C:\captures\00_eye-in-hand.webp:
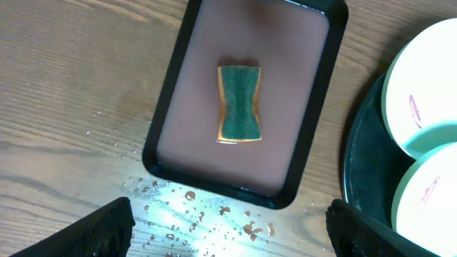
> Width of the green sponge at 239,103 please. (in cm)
approx. 4.6 centimeters
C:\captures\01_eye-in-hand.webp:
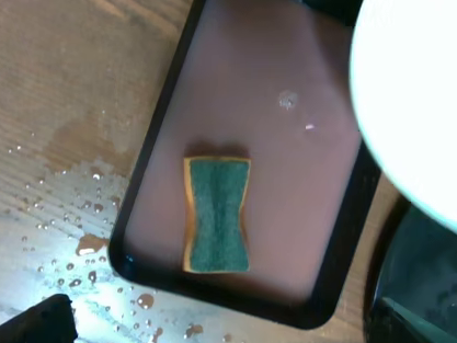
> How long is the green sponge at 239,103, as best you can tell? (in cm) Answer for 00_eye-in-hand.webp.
approx. 9.4 centimeters
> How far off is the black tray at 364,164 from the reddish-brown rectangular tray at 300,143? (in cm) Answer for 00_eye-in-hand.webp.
approx. 9.7 centimeters
